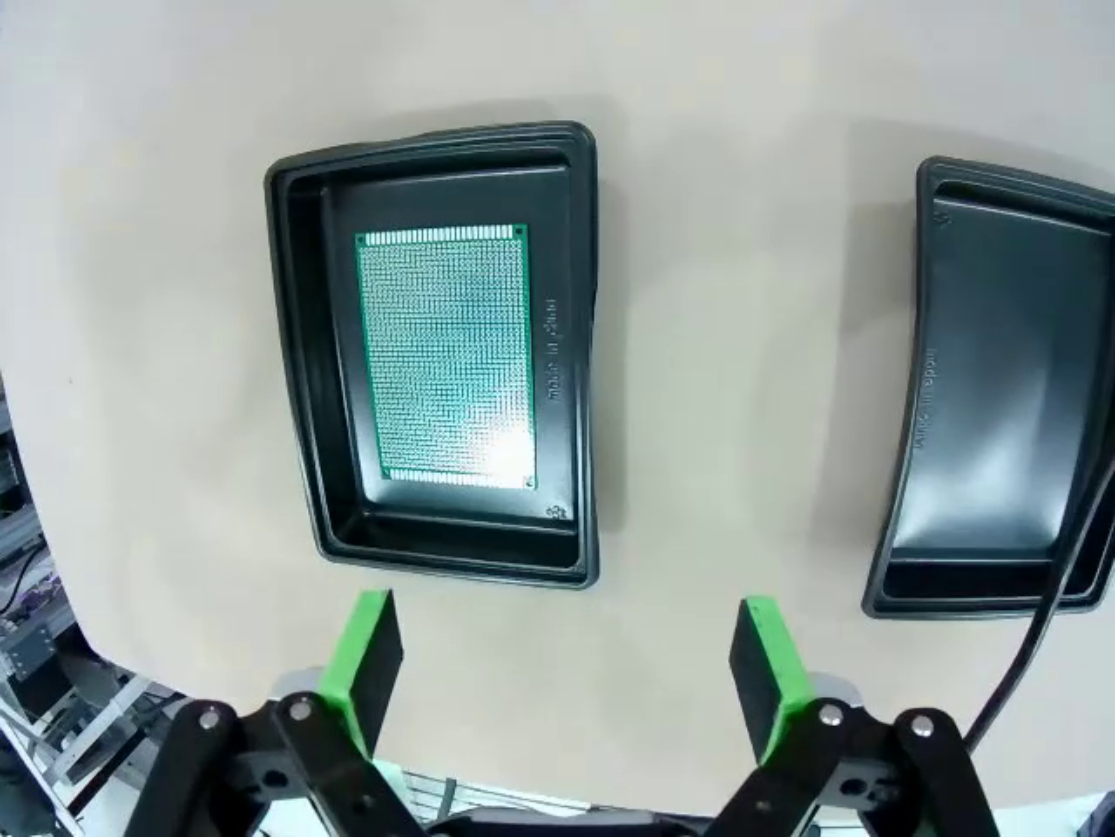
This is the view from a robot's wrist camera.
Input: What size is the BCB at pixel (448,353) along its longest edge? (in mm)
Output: 118 millimeters
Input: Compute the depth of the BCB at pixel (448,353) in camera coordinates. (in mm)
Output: 273 millimeters
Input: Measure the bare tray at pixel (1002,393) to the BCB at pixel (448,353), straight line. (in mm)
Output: 250 millimeters
